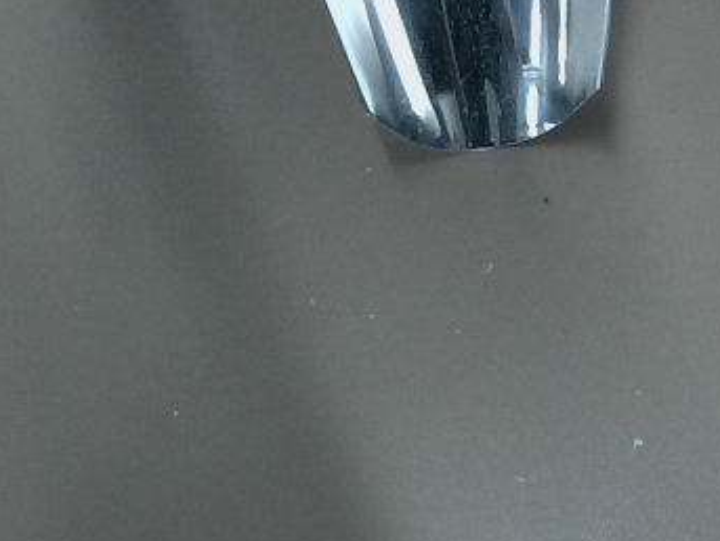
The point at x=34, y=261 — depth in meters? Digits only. 0.311
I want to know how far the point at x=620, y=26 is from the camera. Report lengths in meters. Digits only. 0.289
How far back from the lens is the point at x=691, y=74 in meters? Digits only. 0.288
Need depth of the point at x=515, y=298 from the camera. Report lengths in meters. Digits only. 0.298
